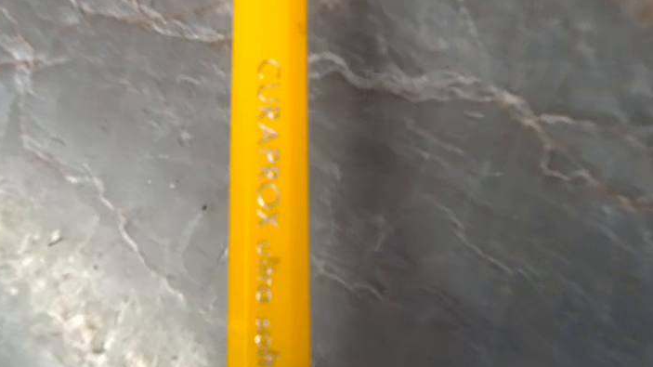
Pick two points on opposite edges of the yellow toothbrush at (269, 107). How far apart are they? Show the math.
Real size ≈ 1.1 cm
Edge pixels: (231, 107), (307, 107)
Size in the image = 307 − 231 = 76 px
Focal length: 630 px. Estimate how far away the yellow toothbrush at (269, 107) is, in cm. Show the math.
Distance from the camera = focal length × real size ÷ size in the image = 630 × 1.1 ÷ 76 = 9.1 cm
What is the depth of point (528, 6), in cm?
12.0
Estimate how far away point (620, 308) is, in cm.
11.6
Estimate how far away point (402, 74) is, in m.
0.12
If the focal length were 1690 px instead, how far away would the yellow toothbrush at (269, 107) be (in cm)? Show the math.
Distance from the camera = focal length × real size ÷ size in the image = 1690 × 1.1 ÷ 76 = 24.5 cm
